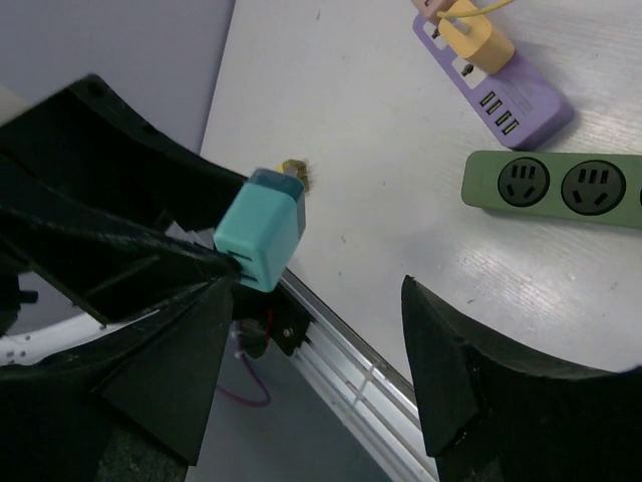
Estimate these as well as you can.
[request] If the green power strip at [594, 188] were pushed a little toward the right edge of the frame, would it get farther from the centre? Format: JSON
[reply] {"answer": "yes"}
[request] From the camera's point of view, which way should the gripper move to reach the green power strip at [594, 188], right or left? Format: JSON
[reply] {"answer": "right"}
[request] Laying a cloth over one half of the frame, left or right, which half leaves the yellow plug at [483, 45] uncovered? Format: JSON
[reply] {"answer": "left"}
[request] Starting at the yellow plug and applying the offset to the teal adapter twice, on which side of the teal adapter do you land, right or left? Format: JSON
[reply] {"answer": "left"}
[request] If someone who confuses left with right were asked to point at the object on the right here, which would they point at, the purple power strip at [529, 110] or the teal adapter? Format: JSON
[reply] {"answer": "the teal adapter"}
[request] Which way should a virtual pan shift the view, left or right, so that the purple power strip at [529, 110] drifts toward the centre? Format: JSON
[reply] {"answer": "right"}
